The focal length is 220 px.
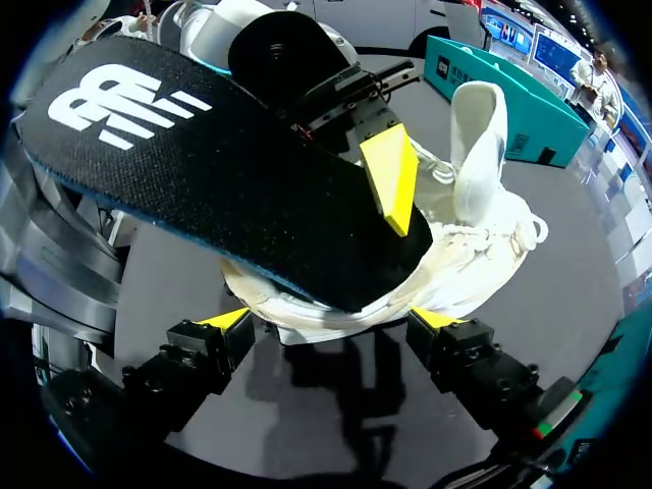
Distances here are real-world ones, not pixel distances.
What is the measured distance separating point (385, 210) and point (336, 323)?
6.3 cm

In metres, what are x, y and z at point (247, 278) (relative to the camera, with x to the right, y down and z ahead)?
(-0.040, 0.021, 0.097)

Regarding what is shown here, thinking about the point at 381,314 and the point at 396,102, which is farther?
the point at 396,102

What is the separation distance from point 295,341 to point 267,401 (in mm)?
68

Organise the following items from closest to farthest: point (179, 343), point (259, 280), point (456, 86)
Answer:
point (179, 343) < point (259, 280) < point (456, 86)

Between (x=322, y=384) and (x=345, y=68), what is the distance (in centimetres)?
23.9

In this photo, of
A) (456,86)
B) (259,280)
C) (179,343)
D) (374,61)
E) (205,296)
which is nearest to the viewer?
(179,343)

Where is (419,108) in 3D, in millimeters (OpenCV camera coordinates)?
(174, -248, 347)

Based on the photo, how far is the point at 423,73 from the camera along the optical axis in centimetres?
43.7

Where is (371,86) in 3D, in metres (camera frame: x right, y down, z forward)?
(0.024, -0.087, 0.104)

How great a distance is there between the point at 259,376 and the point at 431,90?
2.049ft

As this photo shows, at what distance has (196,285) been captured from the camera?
0.658 ft

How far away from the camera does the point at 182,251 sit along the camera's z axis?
22.4cm

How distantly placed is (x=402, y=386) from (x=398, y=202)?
0.160 m

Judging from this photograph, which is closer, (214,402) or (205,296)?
(214,402)

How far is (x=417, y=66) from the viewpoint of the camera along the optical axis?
51.1 centimetres

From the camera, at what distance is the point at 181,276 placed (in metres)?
0.207

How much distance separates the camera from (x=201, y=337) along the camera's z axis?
6.1 cm

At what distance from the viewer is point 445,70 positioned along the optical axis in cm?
33.4

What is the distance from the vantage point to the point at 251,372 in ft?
0.513

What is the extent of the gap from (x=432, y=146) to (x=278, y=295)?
0.307 metres

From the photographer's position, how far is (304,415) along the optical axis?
0.444ft

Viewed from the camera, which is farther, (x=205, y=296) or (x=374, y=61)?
(x=374, y=61)
